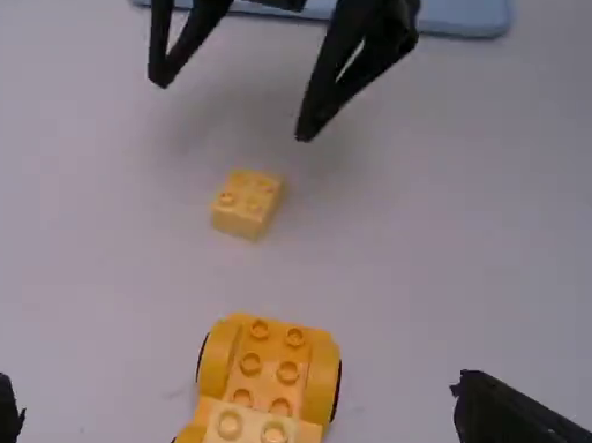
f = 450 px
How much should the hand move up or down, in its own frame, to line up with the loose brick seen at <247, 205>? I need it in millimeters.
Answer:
Down 26 millimeters.
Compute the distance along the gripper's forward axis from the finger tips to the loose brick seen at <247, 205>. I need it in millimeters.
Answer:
Approx. 168 millimeters.
